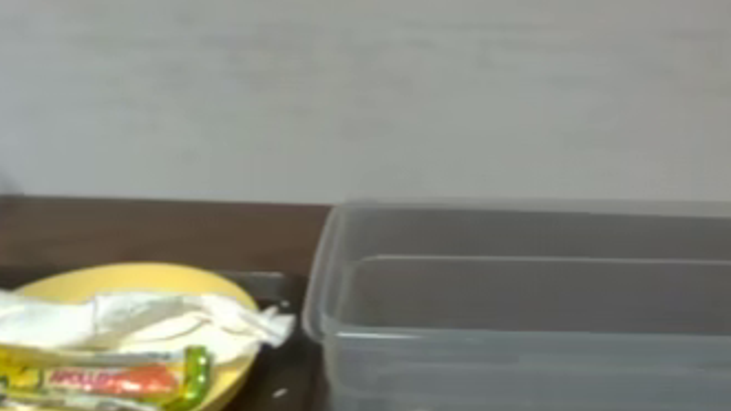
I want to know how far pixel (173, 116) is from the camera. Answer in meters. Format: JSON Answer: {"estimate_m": 0.614}
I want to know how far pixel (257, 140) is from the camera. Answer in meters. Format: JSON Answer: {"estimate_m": 0.612}
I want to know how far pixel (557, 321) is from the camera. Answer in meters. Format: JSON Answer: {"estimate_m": 0.404}
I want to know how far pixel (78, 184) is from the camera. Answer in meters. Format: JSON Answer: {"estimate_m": 0.647}
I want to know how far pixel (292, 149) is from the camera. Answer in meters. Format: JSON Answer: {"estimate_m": 0.612}
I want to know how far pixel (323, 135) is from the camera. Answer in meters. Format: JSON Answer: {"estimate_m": 0.605}
